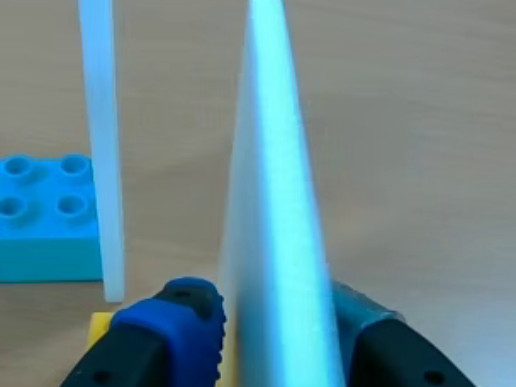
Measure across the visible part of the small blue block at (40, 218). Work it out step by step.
Real size ~ 3.3 cm
Opposite edges: (39, 158), (43, 280)
Size in pixels = sqrt((43 - 39)**2 + (280 - 158)**2) = 122 px
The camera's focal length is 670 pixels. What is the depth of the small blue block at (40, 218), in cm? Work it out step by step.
Depth = focal length * real size / size in pixels = 670 * 3.3 / 122 = 18.1 cm
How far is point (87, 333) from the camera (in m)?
0.181
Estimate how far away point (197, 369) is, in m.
0.109
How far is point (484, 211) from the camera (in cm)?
22.2
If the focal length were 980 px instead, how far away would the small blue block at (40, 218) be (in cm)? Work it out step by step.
Depth = focal length * real size / size in pixels = 980 * 3.3 / 122 = 26.5 cm
